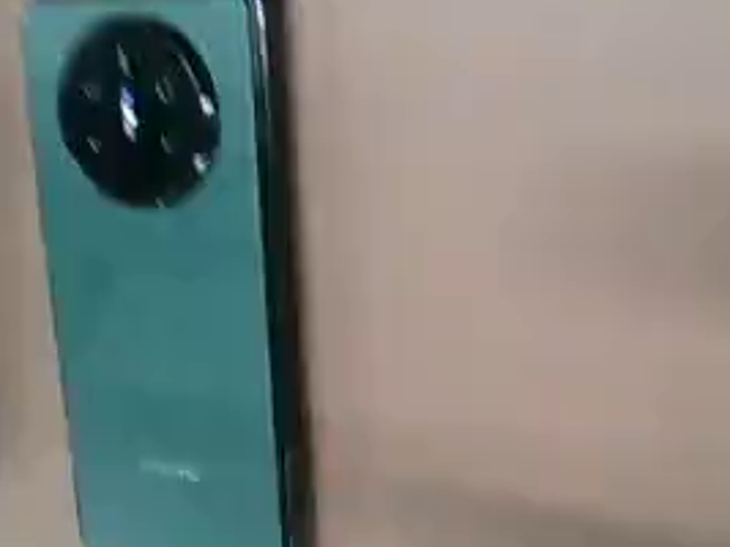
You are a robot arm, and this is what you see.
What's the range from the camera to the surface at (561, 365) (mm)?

229 millimeters

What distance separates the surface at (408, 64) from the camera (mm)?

229 millimeters

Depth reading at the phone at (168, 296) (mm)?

261 millimeters

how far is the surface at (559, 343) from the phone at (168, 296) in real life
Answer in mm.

96 millimeters

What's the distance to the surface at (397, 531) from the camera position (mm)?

258 millimeters

